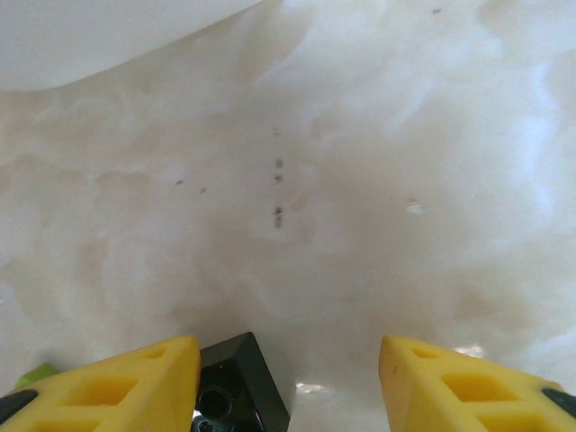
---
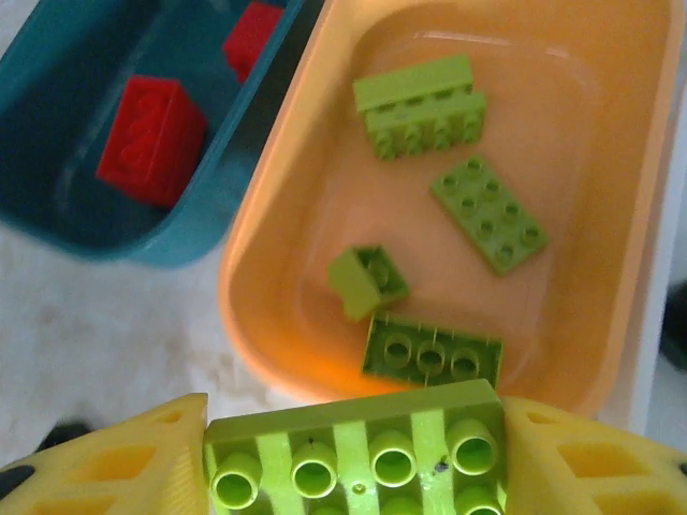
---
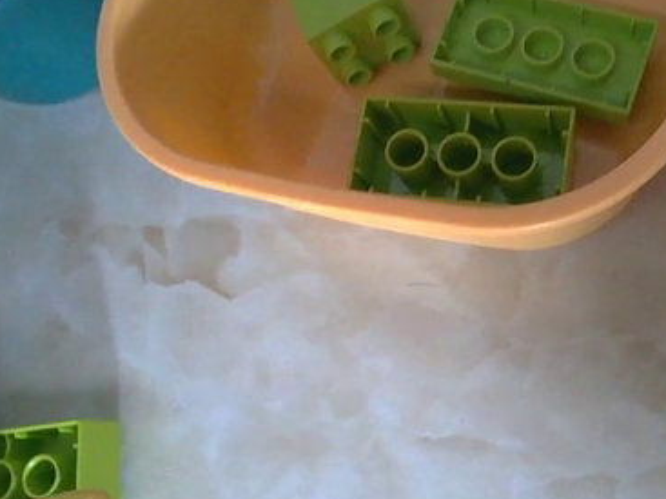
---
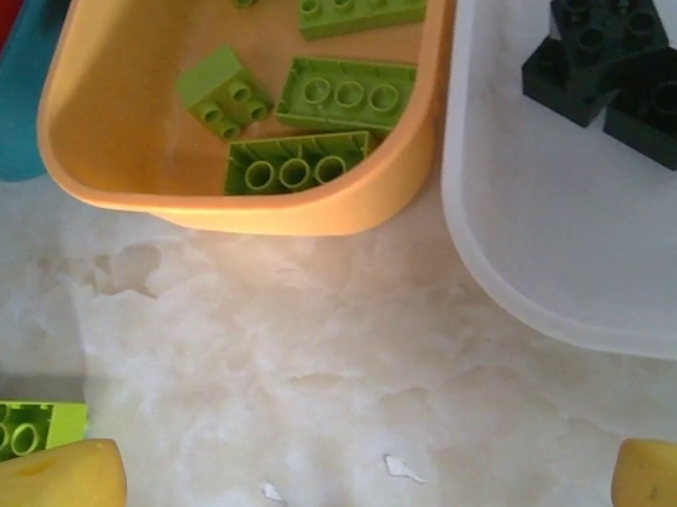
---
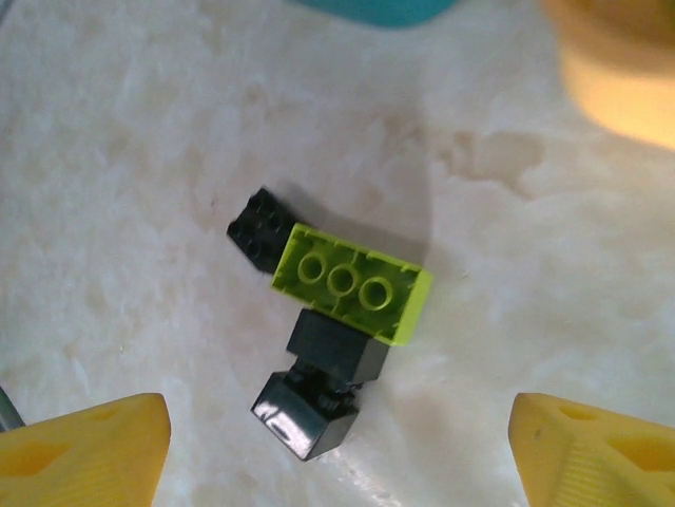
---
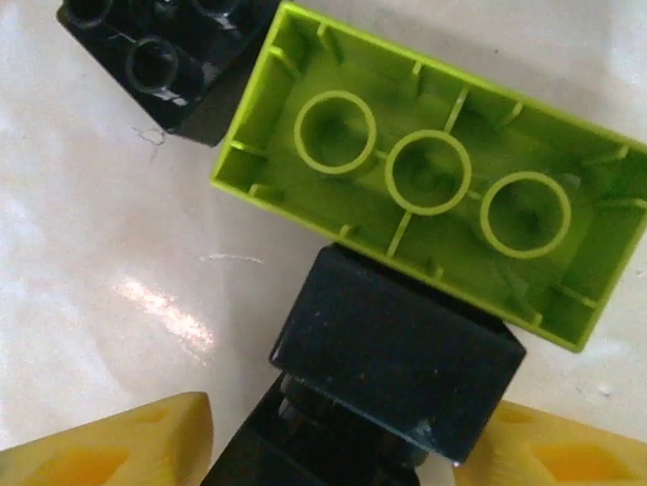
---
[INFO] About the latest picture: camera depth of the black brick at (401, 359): 3 inches
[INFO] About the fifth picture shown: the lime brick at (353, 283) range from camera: 7 inches
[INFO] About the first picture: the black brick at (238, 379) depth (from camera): 4 inches
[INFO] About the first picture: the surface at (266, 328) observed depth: 4 inches
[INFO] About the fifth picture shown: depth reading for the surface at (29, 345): 12 inches
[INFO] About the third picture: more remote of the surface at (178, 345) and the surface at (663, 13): the surface at (178, 345)
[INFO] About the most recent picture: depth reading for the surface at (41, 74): 4 inches
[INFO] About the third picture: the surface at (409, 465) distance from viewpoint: 8 inches
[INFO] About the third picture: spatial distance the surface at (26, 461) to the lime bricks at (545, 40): 8 inches
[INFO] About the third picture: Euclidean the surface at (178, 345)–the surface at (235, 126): 3 inches
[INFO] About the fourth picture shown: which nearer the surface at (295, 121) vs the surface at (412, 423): the surface at (412, 423)
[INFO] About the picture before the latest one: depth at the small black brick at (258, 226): 8 inches
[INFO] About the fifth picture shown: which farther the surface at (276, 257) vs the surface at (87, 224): the surface at (87, 224)
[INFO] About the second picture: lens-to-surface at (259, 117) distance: 9 inches
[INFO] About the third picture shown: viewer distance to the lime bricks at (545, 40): 9 inches
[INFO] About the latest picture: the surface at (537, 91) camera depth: 4 inches
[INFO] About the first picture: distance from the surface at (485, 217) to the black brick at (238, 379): 3 inches
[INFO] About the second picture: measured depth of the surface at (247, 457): 3 inches
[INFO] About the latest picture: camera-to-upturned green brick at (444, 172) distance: 3 inches
